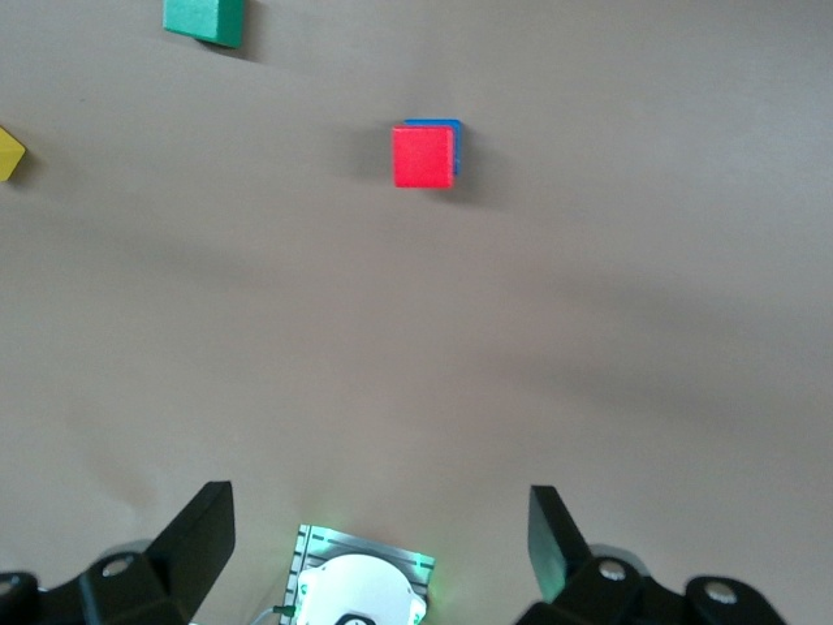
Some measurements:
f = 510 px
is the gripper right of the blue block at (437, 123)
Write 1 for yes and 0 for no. 0
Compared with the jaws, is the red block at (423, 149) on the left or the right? Right, judging by the image.
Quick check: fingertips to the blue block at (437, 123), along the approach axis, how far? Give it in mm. Close to 317 mm.
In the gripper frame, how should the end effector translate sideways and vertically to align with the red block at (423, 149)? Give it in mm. It's 17 mm to the right and 167 mm up.
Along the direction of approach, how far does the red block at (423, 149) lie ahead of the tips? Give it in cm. The red block at (423, 149): 27.7 cm.
